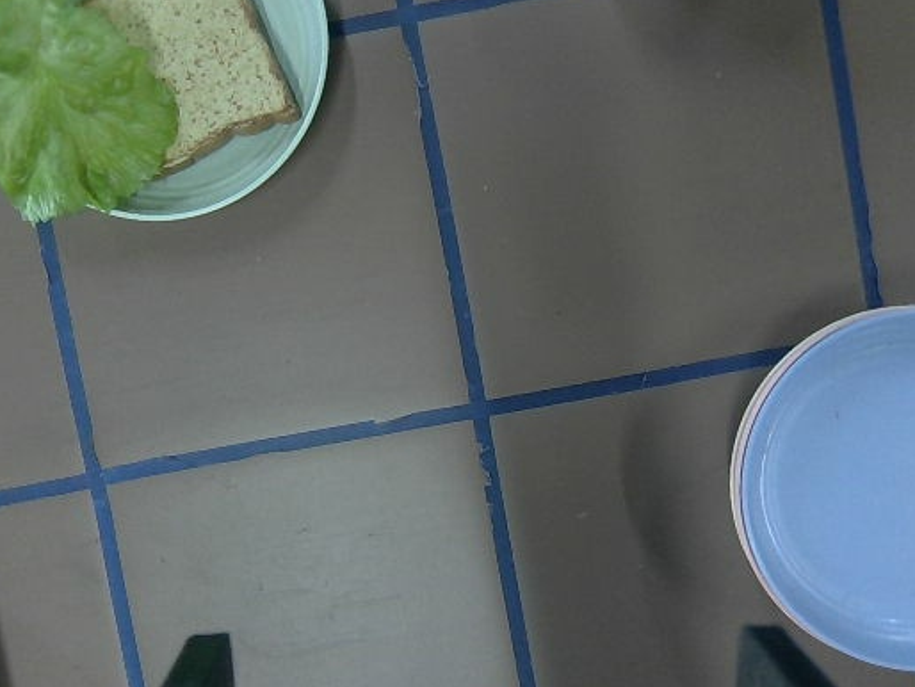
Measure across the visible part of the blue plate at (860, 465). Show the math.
Real size ≈ 19.6 cm
Edge pixels: (859, 317), (859, 657)
Size in the image = 657 - 317 = 340 px
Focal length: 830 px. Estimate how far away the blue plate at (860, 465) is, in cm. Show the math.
Depth = focal length * real size / size in the image = 830 * 19.6 / 340 = 47.8 cm
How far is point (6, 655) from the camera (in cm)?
52.6
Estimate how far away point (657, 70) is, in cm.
49.2
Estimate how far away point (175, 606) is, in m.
0.518
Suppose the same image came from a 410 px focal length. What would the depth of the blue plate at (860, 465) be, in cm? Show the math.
Depth = focal length * real size / size in the image = 410 * 19.6 / 340 = 23.6 cm
